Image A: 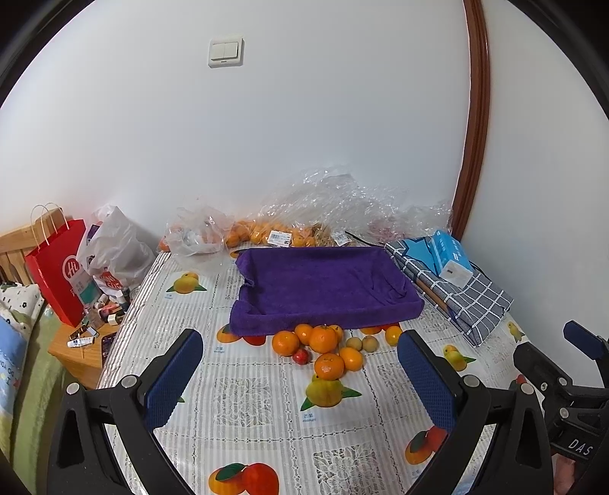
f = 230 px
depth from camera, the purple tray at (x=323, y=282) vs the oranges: farther
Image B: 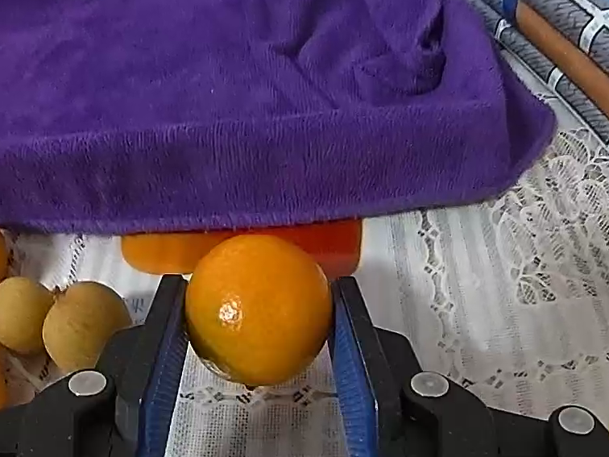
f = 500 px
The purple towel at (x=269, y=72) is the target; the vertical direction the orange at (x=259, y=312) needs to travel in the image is up.
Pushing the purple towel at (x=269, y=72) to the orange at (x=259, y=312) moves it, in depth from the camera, closer
